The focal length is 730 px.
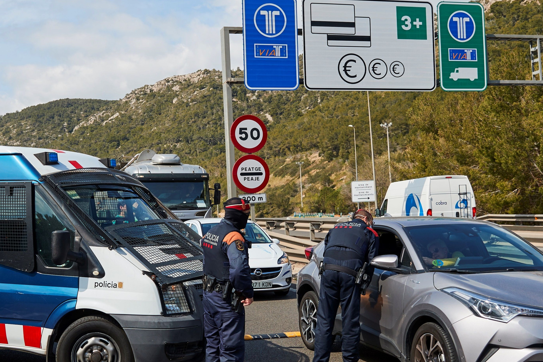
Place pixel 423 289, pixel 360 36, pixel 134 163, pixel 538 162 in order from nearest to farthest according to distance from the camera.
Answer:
pixel 423 289 → pixel 360 36 → pixel 134 163 → pixel 538 162

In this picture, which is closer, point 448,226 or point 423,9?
point 448,226

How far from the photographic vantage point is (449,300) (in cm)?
601

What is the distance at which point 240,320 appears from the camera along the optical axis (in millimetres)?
6024

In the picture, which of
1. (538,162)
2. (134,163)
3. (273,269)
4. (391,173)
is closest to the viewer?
(273,269)

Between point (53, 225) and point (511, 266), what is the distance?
13.8 feet

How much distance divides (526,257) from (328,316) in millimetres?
1900

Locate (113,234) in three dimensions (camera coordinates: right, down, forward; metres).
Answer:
(-1.50, 0.51, 6.89)

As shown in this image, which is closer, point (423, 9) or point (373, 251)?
point (373, 251)

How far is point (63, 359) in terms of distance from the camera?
6508 millimetres

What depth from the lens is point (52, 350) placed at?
6.70 m

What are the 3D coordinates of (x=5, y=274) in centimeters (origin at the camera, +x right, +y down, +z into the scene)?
(-254, 90, 684)

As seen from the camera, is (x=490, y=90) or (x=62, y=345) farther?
(x=490, y=90)

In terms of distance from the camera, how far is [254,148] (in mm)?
13783

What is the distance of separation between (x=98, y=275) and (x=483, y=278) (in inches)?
131

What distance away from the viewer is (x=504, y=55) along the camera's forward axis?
40307 mm

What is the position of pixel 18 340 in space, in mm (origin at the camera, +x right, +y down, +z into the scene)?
(-2383, 1507, 6766)

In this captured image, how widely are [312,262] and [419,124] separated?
4405 centimetres

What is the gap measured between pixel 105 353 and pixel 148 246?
1088 millimetres

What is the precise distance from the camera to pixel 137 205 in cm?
773

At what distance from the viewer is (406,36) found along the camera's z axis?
16594 mm

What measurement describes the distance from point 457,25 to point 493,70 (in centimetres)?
2517

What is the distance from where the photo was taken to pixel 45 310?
6.63 meters
